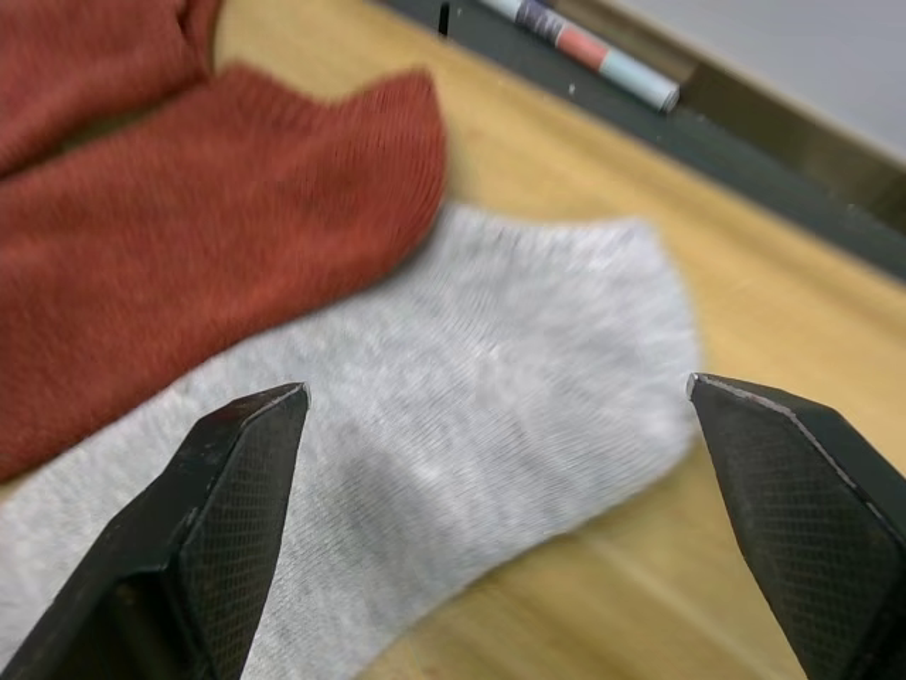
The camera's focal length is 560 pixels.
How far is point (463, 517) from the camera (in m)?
0.12
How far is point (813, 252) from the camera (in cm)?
16.2
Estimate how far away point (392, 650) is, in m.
0.12
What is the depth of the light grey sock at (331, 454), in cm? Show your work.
True size ≈ 7.9 cm
Edge pixels: (256, 337), (431, 608)
Size in the image = √((431 − 256)² + (608 − 337)²) = 323 px
Distance = focal length × true size / size in the image = 560 × 7.9 / 323 = 13.7 cm
